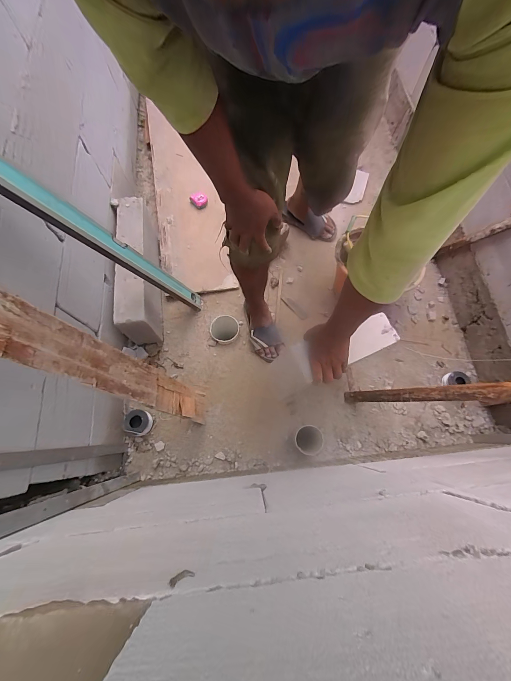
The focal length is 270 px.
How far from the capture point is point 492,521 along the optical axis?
284 mm

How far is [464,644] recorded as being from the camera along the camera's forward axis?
5.20 inches

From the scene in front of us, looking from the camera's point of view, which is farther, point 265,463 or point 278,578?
point 265,463

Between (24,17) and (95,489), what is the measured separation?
118.5 cm

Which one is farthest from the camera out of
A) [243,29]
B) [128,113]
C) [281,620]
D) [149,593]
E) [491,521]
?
[128,113]

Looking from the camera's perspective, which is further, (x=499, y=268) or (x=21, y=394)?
(x=499, y=268)

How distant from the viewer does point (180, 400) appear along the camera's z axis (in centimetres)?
84.2

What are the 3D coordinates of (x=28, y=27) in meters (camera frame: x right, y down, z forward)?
(-0.577, -0.794, 0.695)

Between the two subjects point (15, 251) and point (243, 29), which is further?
point (15, 251)

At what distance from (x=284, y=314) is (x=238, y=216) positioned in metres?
0.603

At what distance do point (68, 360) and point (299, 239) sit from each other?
3.456ft

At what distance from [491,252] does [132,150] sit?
1685 millimetres

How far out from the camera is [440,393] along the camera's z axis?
723 millimetres

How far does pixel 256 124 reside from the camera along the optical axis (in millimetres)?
497

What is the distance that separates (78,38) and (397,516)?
162.8cm

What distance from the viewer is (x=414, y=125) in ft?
0.860

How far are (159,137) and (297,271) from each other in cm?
104.0

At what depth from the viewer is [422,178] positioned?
0.886 ft

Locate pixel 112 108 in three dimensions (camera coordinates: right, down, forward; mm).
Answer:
(-633, -1025, 1210)

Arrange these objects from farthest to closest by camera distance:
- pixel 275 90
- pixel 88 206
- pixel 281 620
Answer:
pixel 88 206 > pixel 275 90 > pixel 281 620

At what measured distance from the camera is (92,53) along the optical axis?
1060mm

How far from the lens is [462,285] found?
1110 mm

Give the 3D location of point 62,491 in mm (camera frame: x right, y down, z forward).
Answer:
(-478, 374, 679)
